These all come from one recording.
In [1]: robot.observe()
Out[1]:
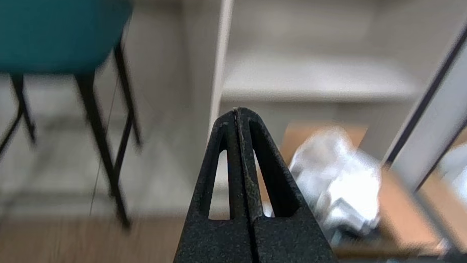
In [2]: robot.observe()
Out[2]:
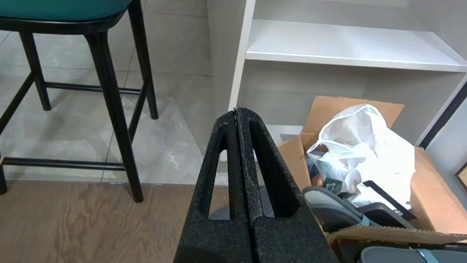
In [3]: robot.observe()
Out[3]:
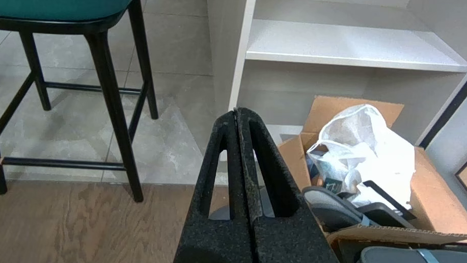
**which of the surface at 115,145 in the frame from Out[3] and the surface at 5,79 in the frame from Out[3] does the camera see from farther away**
the surface at 5,79 in the frame from Out[3]

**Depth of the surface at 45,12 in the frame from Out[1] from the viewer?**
about 55 centimetres

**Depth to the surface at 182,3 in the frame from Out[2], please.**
about 202 centimetres

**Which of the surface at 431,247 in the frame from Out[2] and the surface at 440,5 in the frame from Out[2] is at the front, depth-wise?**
the surface at 431,247 in the frame from Out[2]

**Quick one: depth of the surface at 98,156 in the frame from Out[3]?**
about 106 centimetres

